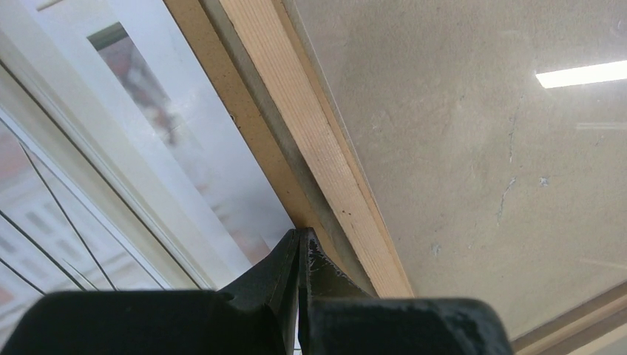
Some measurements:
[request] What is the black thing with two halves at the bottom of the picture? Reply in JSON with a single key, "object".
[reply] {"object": "gripper"}
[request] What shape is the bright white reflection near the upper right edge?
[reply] It is a long, thin strip with straight edges.
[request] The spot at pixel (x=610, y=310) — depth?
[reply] About 231 millimeters.
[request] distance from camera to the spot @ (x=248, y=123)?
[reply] About 128 millimeters.
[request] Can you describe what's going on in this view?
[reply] A black gripper is at the bottom of a tilted view, close to light wooden strips that run diagonally across the picture. To the right is a glossy grey-beige surface with some scuffs and a bright reflection. To the left are pale frame-like bars and what looks like glass, with a blurry background beyond.
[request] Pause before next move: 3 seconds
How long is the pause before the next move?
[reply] 3 seconds
